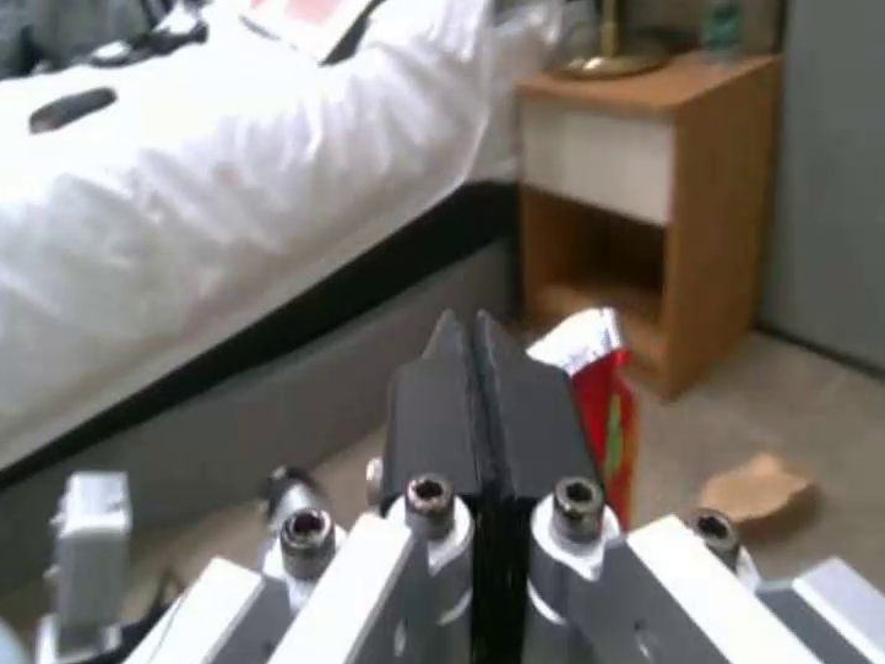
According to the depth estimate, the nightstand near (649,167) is 105 cm from the camera.
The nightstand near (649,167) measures 50 cm across.
